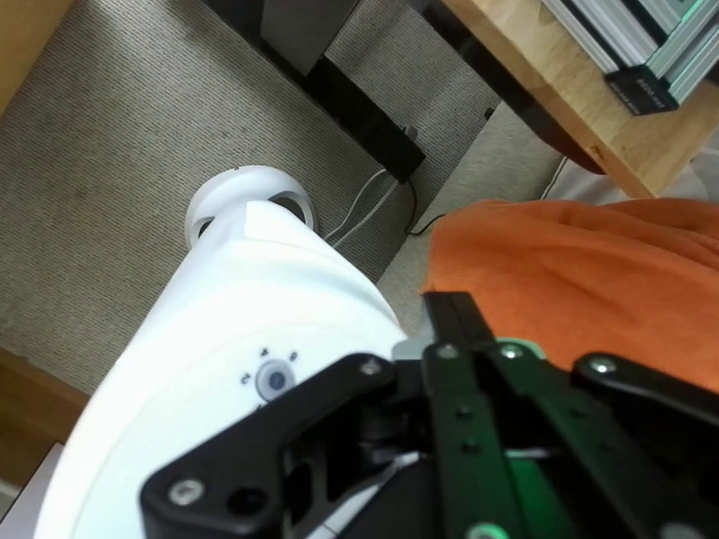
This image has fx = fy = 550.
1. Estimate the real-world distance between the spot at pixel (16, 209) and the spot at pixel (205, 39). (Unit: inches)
18.9 in.
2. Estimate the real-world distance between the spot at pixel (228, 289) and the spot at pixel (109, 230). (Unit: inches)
38.2 in.
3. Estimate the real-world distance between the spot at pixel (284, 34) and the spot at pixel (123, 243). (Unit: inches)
21.1 in.
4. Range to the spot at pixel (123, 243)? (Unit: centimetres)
107.0 cm.
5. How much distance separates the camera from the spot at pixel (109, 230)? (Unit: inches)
41.7 in.
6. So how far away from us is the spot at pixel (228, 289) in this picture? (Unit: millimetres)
197 mm.
